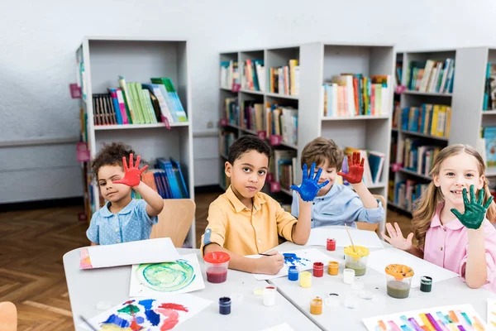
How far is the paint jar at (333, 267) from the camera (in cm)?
161.8
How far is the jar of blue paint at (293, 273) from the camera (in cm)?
155.9
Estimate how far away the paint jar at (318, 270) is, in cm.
159.7
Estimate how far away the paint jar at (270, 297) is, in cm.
137.0
